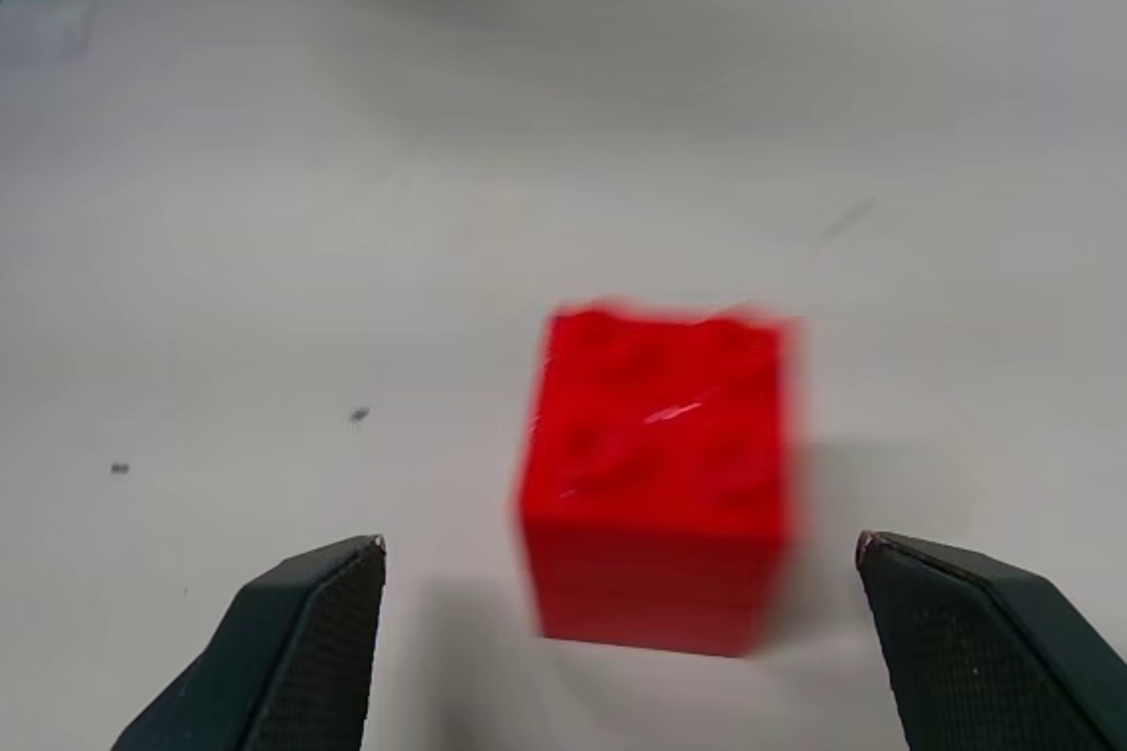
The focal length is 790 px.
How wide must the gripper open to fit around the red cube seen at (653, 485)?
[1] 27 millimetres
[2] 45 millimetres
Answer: 1
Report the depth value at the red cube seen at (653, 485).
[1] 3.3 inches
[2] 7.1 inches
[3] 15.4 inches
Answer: 1
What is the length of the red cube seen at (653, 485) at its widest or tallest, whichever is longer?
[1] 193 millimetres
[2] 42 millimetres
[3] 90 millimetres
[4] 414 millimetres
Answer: 2
